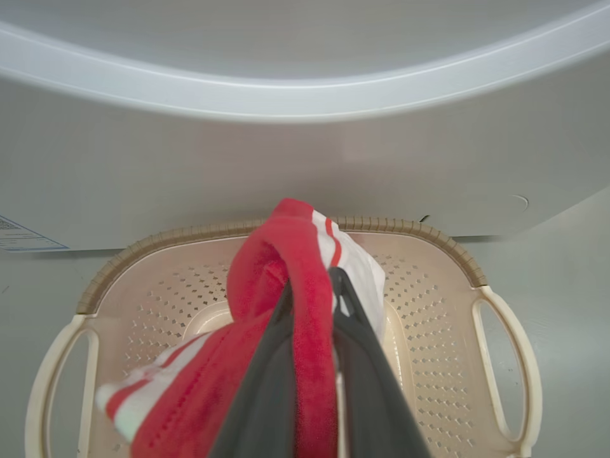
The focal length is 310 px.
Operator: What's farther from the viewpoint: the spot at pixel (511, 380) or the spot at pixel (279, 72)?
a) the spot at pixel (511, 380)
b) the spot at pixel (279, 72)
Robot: a) the spot at pixel (511, 380)
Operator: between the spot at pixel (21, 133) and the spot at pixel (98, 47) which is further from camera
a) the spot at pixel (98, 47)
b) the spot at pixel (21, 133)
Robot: b) the spot at pixel (21, 133)
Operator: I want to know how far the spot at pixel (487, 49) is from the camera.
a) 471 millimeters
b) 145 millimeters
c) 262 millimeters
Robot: b) 145 millimeters
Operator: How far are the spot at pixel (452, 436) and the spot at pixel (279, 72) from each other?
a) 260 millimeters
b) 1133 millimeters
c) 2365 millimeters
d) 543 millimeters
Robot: a) 260 millimeters
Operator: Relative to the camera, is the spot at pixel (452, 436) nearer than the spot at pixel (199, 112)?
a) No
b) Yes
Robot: a) No
